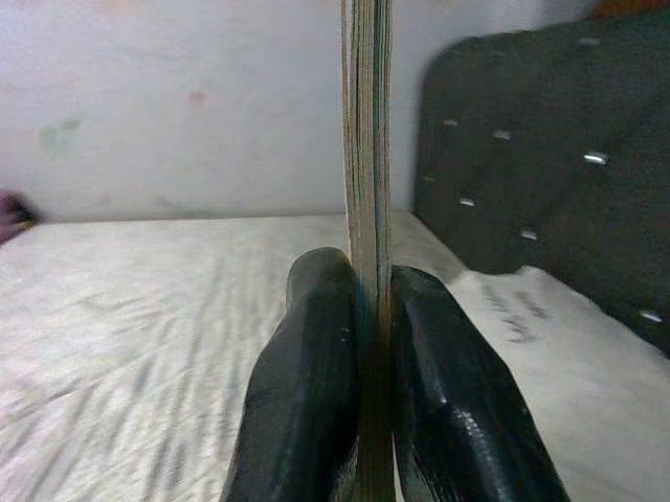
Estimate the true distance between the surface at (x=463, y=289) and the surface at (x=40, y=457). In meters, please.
0.671 meters

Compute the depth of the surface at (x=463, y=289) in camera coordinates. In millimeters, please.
728 millimeters

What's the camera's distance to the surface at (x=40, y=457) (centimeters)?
57.0 centimeters

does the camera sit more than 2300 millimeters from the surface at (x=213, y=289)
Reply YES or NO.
NO

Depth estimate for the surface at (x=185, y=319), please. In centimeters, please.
87.6 centimeters

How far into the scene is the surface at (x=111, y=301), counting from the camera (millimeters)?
933 millimeters

